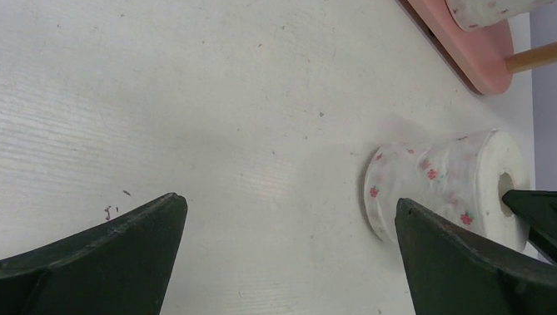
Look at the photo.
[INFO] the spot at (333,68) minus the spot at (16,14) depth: 15.0 cm
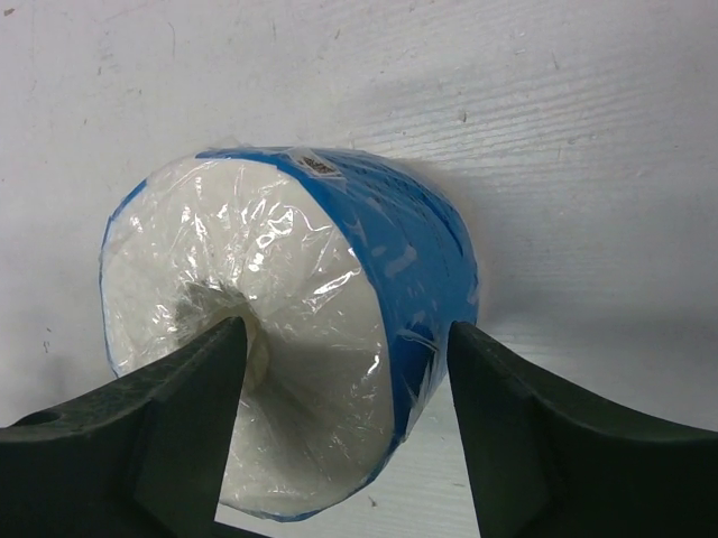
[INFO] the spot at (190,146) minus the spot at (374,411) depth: 14.9 cm
